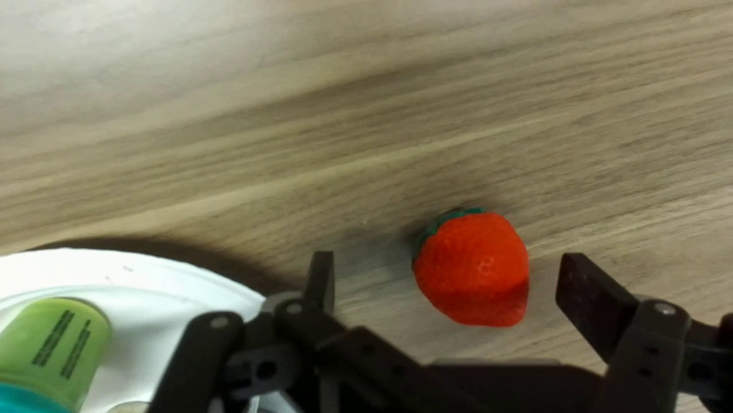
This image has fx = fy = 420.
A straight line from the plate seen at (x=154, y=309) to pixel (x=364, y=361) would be 14.4 cm long.
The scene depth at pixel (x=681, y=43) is 16.7 cm.
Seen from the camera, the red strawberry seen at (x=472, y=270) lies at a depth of 15.2 cm.
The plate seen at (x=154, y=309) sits 19.2 cm from the camera.
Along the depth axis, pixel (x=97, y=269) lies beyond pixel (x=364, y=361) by 7.5 cm.
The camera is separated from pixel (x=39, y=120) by 16.1 cm.
